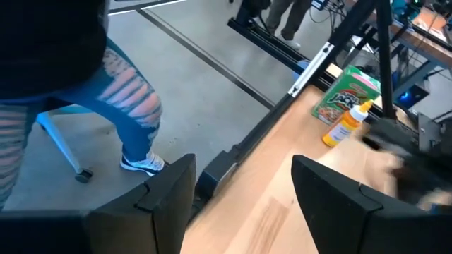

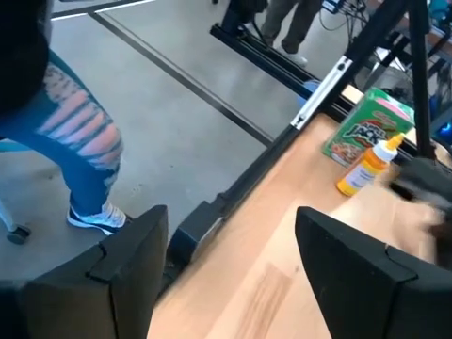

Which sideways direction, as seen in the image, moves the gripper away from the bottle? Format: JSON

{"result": "left"}

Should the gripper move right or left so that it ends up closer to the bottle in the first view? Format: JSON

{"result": "right"}

